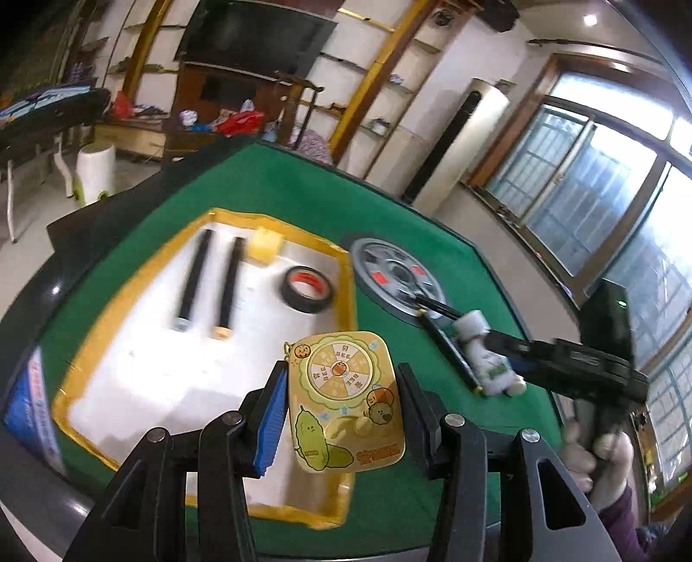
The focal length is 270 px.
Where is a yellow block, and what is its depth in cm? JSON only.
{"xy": [264, 247], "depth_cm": 28.7}
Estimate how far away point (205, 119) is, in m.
1.751
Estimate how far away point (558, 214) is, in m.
1.248
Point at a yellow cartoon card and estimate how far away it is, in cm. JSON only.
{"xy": [346, 400], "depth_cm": 10.3}
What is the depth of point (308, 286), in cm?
30.1
